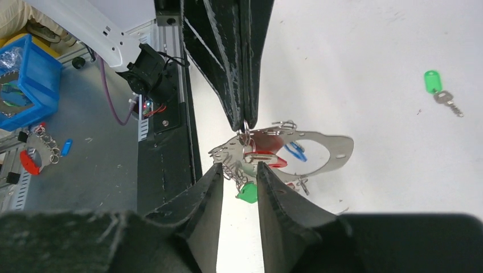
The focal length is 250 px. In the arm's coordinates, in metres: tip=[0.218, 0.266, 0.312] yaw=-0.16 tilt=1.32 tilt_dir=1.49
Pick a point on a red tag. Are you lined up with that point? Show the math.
Red tag: at (256, 156)
Spot straight below the gripper: (295, 220)
Offset right in the picture ≈ 0.005 m, after correcting for the viewing angle (in raw pixels, the point is left of the landing spot)
Offset up in the picture ≈ 0.013 m
Picture right, in the arm's axes = (cos(yaw), sin(yaw)) = (cos(-0.16), sin(-0.16)) = (0.987, -0.159)
Picture up, in the arm's axes = (-sin(yaw), cos(yaw)) = (0.159, 0.987)
Move = offset right × picture right + offset up × picture up = 0.005 × (0.987, -0.159) + 0.013 × (0.159, 0.987) = (0.007, 0.012) m
Target = tip + move = (0.218, 0.266) + (0.007, 0.012) = (0.225, 0.278) m
Length of the move = √(0.007² + 0.012²) = 0.014 m
Lined up (within 0.02 m)? 0.014 < 0.02, so yes
